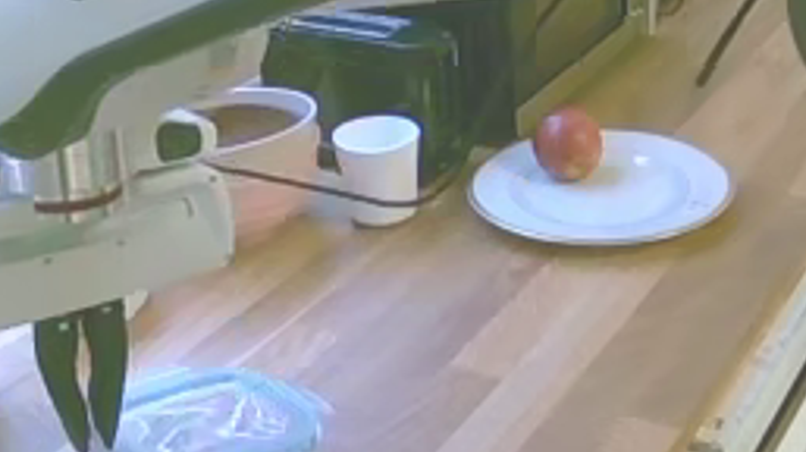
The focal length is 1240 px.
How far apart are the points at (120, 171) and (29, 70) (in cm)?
17.2
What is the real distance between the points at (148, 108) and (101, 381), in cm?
23.0
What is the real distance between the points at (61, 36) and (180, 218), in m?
0.246
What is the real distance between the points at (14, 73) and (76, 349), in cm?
25.6
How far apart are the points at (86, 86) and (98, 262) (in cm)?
22.1
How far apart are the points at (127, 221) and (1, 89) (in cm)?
20.9
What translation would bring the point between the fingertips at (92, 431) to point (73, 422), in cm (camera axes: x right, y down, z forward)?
-0.7, -0.8, -1.6
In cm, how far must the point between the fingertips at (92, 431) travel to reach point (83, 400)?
3.2
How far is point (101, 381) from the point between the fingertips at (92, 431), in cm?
3.9
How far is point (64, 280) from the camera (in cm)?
71.3
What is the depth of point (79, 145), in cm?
67.0
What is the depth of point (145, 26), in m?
0.501
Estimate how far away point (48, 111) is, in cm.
53.4
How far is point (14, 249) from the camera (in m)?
0.692
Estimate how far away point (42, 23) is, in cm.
51.7
